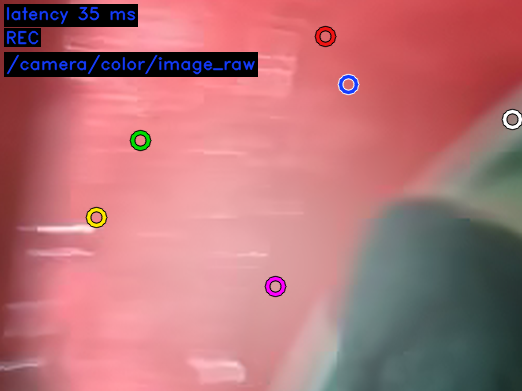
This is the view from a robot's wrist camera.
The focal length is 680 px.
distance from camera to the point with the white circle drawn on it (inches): 3.6
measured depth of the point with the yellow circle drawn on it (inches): 4.2
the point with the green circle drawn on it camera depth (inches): 4.1
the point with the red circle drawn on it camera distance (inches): 3.9
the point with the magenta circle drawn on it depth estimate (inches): 4.1
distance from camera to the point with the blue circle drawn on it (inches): 3.9
